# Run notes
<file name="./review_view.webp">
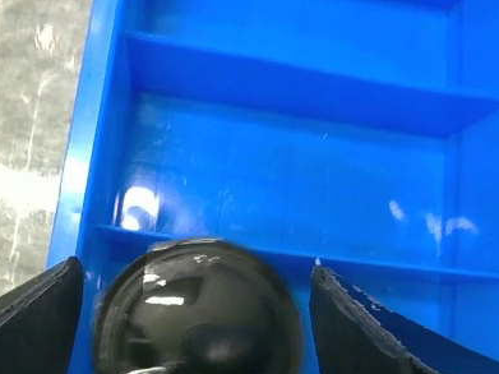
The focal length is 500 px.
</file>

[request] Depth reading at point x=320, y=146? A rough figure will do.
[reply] Roughly 28 centimeters
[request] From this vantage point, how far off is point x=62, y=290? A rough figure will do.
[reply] Roughly 13 centimeters
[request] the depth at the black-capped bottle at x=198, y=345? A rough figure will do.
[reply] Roughly 13 centimeters
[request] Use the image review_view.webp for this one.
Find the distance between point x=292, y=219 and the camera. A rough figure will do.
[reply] Roughly 27 centimeters
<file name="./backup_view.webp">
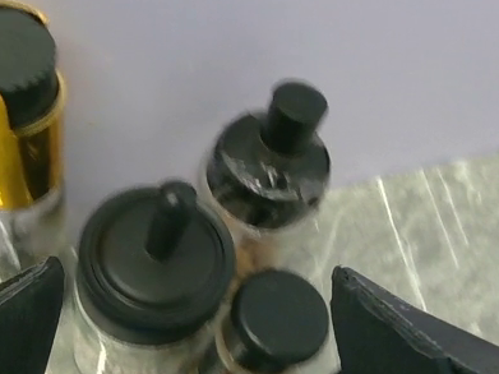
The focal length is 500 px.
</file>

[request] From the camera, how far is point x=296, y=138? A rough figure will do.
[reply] Roughly 22 centimeters
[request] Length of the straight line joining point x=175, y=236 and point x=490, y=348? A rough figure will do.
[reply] Roughly 11 centimeters
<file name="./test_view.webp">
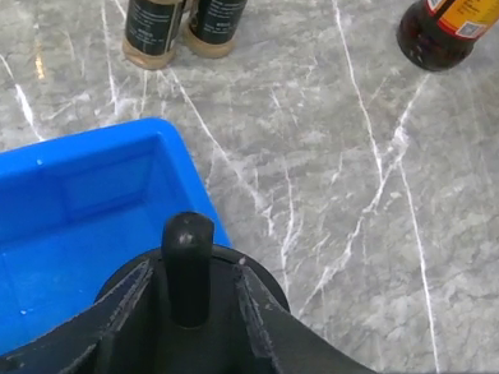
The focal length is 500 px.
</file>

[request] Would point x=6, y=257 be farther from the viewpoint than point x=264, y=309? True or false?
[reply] True
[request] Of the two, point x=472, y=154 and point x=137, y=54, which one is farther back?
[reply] Point x=472, y=154
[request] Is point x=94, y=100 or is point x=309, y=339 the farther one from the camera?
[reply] Point x=94, y=100
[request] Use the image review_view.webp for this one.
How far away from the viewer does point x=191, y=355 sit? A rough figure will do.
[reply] Roughly 13 centimeters
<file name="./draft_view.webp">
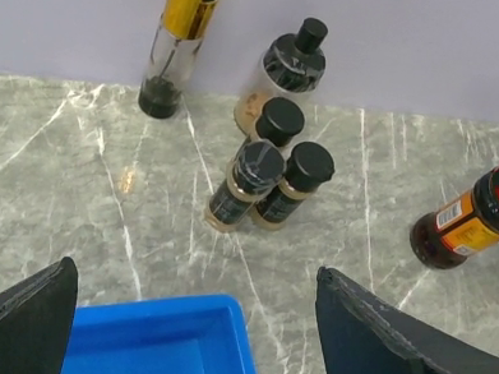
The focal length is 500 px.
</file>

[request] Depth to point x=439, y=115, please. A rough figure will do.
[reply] Roughly 71 centimeters
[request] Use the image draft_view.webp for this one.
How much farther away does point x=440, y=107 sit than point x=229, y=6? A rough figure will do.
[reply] Roughly 22 centimeters
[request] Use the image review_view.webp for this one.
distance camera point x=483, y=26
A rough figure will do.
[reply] Roughly 28 centimeters
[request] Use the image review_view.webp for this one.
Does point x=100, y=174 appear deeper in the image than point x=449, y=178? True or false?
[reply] False
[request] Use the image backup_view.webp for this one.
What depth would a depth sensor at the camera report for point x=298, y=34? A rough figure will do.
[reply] Roughly 24 centimeters
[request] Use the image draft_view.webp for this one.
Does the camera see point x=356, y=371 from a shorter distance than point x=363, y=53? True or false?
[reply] True
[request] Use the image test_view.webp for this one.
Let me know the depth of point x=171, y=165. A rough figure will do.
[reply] Roughly 25 centimeters
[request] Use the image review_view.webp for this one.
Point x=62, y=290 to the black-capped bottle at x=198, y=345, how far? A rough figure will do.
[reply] Roughly 4 centimeters
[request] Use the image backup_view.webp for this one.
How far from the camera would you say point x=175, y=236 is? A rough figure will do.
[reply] Roughly 17 centimeters
